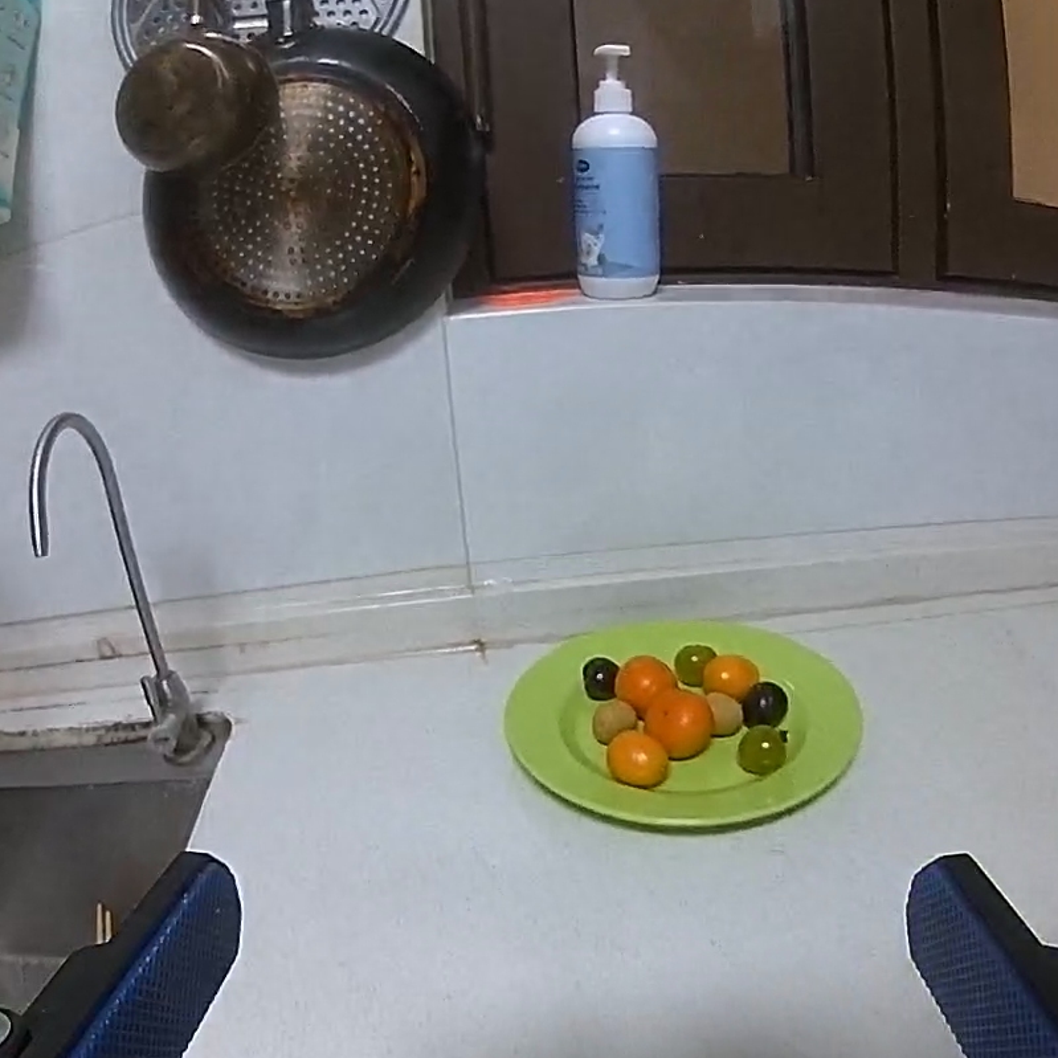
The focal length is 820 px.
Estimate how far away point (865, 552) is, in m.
0.629
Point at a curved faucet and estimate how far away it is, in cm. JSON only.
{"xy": [182, 731], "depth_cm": 52.5}
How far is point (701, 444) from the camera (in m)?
0.583
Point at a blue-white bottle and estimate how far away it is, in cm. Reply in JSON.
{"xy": [616, 144], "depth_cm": 47.9}
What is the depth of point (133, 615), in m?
0.582
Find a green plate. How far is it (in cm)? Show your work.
Location: (550, 713)
Endpoints: (505, 724), (861, 724)
Span in the image = 861 - 505 = 356 px
Real span ≈ 21.7 cm
Depth = focal length · real span / span in the image = 820 · 21.7 / 356 = 50.0 cm
